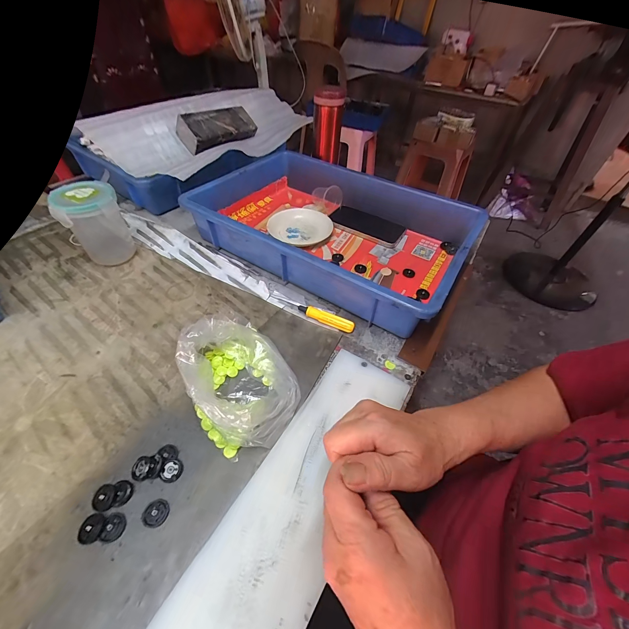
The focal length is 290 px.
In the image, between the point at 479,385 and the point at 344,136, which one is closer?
the point at 479,385

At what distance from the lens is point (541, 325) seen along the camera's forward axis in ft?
3.929

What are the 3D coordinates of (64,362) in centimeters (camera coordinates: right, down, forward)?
(-29.4, 5.7, 33.8)

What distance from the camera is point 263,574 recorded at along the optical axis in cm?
22.0

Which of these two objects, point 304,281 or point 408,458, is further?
point 304,281

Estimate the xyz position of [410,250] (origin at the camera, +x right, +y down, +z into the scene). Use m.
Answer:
(0.171, -0.114, 0.512)

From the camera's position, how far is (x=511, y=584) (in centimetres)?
18.3

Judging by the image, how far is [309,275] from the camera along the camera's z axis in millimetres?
398

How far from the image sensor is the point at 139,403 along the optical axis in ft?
1.025

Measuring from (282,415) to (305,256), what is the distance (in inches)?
7.71

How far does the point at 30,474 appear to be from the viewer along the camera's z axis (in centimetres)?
26.2

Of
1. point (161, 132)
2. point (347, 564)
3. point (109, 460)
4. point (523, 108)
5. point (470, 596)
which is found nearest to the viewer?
point (347, 564)

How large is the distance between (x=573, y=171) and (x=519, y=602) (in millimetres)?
1919

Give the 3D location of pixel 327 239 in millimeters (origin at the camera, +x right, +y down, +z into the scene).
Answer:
(24, -135, 516)

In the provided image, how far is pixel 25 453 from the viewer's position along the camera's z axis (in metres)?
0.272

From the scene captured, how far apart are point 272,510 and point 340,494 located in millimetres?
106

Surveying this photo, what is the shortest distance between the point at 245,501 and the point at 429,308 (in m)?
0.264

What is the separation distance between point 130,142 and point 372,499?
0.641 metres

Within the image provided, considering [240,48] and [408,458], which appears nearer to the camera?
[408,458]

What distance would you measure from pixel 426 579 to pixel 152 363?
32.9 centimetres

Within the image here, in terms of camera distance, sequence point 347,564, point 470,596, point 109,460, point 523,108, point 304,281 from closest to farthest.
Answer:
point 347,564, point 470,596, point 109,460, point 304,281, point 523,108

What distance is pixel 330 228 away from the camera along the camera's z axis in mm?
526

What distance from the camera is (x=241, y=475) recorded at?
0.270 m
